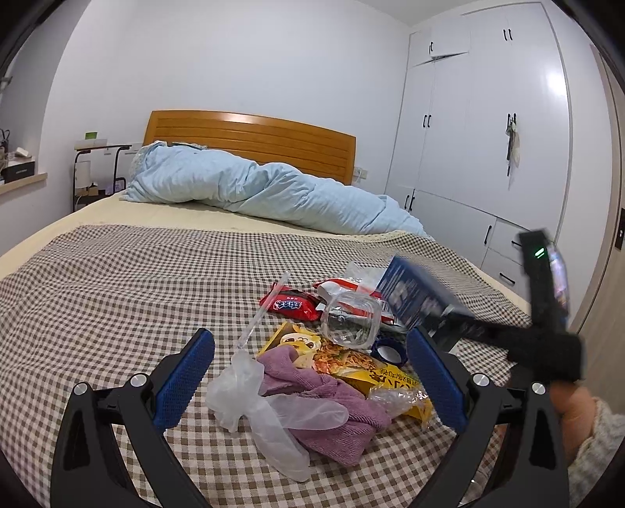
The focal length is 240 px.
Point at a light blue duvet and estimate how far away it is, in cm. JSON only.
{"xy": [250, 191], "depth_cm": 91.1}
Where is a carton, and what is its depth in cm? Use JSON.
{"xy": [410, 289], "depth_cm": 26.6}
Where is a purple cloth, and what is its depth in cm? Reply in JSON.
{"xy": [351, 433], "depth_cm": 14.4}
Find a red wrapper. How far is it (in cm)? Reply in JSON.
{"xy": [291, 302], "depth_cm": 37.6}
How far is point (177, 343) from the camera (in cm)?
26.7
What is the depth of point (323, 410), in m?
0.151
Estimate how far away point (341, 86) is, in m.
1.712
